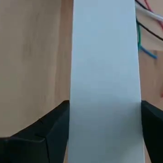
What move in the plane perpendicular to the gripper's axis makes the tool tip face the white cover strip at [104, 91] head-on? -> Left 0.2 centimetres; up 1.5 centimetres
